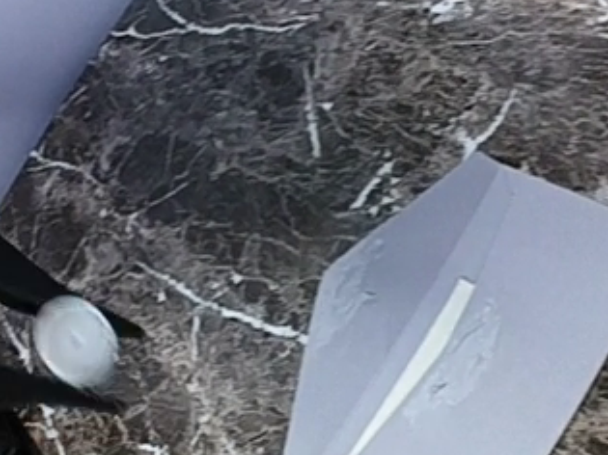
Roughly how far is the surface at (236,417) from the surface at (311,162) in the actual scene?
[1] 58 mm [2] 33 mm [3] 103 mm [4] 181 mm
Answer:
[4]
I want to know how far the surface at (251,43) is from the surface at (207,334).
[1] 133 mm [2] 905 mm [3] 252 mm [4] 477 mm
Answer:
[3]
What's the z-distance of the surface at (236,417) from the camera?
[1] 415 mm [2] 145 mm [3] 245 mm [4] 86 mm
Answer:
[1]
What's the as-the-crow-flies distance from the surface at (524,234) to the surface at (278,272)?
[1] 261 mm [2] 165 mm
Answer:
[2]
Which is closest to the camera between the surface at (444,405) and the surface at (207,334)?
[1] the surface at (207,334) [2] the surface at (444,405)
Answer:
[2]
How far is the surface at (311,162) from where the picture was taken?
[1] 233 mm [2] 462 mm
Answer:
[2]
distance from camera to the surface at (278,272)?
[1] 439 mm [2] 224 mm [3] 861 mm
Answer:
[1]
